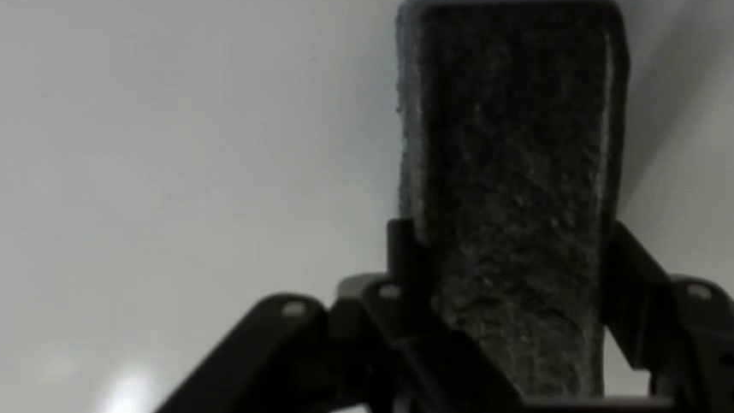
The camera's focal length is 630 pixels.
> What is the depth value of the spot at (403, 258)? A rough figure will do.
Approximately 14 centimetres
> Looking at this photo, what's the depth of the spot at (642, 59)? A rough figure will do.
Approximately 16 centimetres
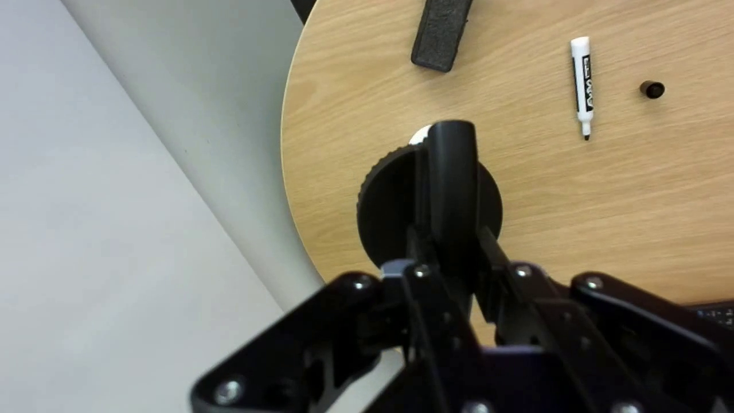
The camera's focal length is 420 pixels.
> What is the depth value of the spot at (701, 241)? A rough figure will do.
Approximately 54 centimetres
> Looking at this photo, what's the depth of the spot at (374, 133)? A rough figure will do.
Approximately 56 centimetres
